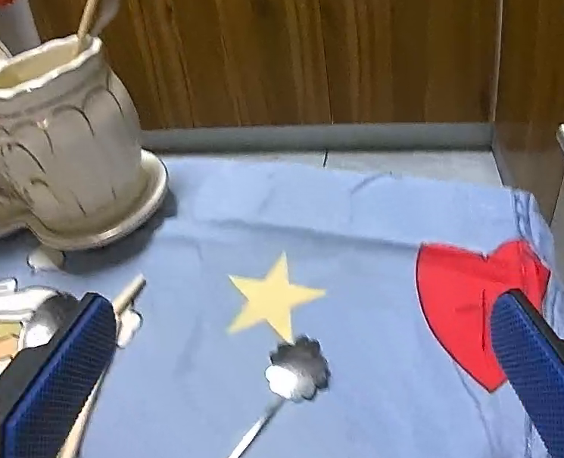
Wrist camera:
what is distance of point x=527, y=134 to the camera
Point x=527, y=134 appears at a camera distance of 76.5 centimeters.

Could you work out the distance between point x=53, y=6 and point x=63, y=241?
As the crow flies, point x=53, y=6 to point x=63, y=241 is 109.0 centimeters.

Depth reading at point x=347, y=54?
The estimated depth of point x=347, y=54 from the camera is 101.5 centimeters.

